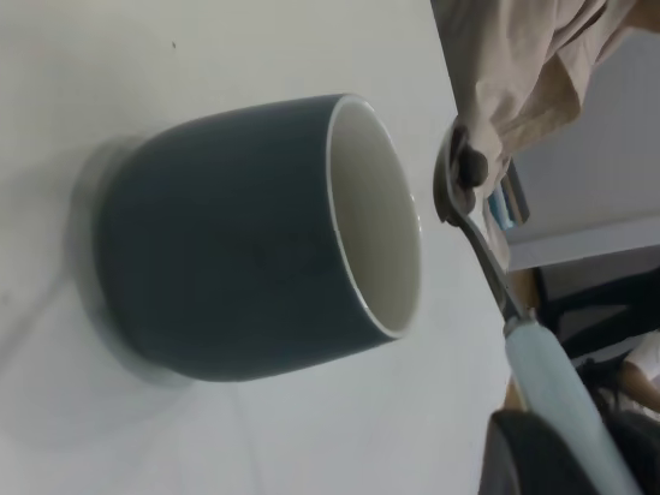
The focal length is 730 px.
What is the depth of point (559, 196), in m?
1.409
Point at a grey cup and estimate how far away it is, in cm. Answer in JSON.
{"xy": [239, 240], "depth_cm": 21.1}
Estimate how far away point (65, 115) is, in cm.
25.3
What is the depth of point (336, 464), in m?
0.386
